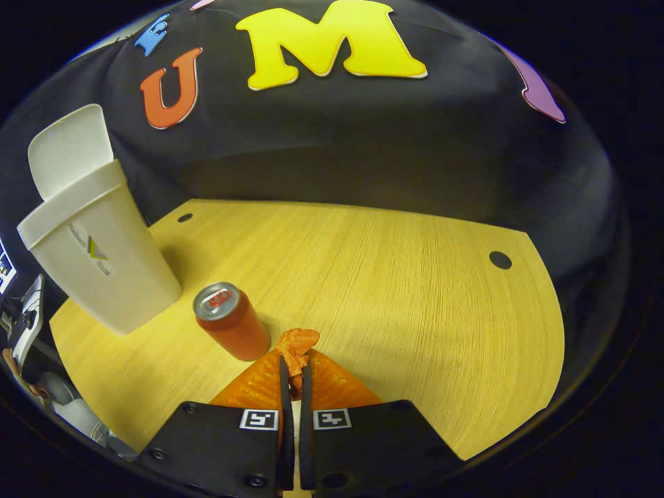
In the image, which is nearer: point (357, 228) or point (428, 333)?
point (428, 333)

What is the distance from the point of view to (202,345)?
0.771 feet

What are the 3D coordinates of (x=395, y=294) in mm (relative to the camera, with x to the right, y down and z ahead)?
(94, 75, 308)

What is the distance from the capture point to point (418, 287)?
0.32 metres

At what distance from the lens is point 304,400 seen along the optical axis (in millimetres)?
79

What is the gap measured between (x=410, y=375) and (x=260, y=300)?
0.24 m

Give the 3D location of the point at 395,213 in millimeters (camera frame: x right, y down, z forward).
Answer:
(151, -93, 494)

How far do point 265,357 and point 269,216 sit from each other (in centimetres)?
44.2

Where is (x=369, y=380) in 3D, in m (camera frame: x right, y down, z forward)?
(0.049, 0.165, 0.205)

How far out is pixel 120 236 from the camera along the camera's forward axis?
0.19m

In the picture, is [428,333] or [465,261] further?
[465,261]

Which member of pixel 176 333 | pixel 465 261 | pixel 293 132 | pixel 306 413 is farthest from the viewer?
pixel 293 132

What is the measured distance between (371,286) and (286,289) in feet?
0.42

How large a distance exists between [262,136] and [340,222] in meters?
0.28

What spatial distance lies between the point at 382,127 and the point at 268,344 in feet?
1.44

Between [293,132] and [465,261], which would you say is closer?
[465,261]

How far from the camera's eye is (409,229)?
44.1 centimetres

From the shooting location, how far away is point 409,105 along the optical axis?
29.4cm

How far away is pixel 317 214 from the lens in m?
0.50

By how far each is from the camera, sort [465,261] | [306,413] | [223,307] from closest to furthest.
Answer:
[306,413] → [223,307] → [465,261]

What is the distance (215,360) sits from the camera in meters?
0.22

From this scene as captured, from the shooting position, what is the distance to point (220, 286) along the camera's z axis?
19.3 centimetres

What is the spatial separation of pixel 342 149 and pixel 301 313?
0.35m
